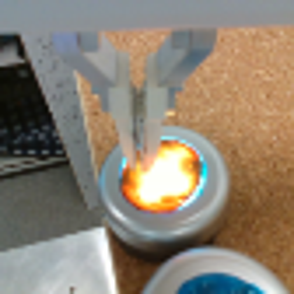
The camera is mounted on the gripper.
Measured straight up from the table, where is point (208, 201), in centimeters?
3.6 cm
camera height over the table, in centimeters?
19.6 cm
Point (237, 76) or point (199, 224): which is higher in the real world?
point (199, 224)
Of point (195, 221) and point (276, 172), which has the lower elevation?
point (276, 172)
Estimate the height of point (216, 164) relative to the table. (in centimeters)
3.7 cm
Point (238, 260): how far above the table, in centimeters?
3.7 cm
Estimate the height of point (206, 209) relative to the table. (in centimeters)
3.6 cm
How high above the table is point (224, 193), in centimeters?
3.4 cm
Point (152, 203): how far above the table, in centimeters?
4.0 cm
